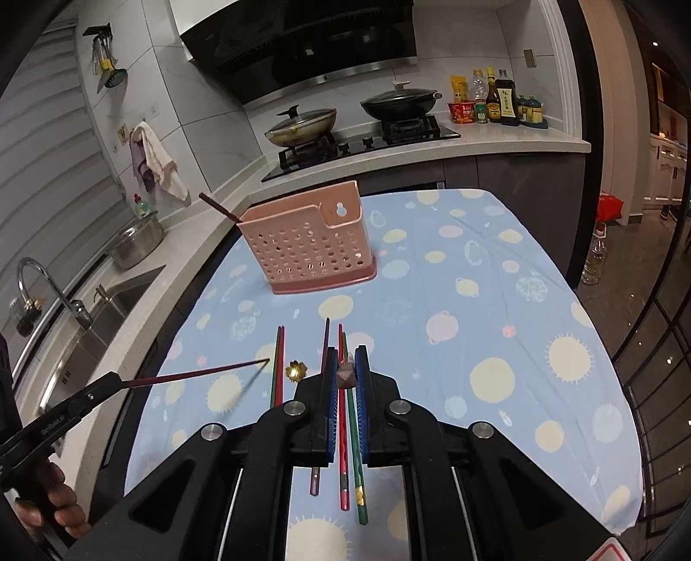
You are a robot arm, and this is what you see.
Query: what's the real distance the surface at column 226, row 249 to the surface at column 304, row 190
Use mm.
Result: They're about 329 mm apart.
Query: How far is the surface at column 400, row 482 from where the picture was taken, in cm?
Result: The camera is 19.7 cm from the surface at column 400, row 482.
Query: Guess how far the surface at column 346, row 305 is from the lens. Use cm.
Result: About 39.4 cm from the camera.
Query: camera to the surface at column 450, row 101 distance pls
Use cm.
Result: It's 103.5 cm away.
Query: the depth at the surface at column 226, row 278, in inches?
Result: That's 21.6 in.
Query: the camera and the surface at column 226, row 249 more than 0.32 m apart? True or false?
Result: true
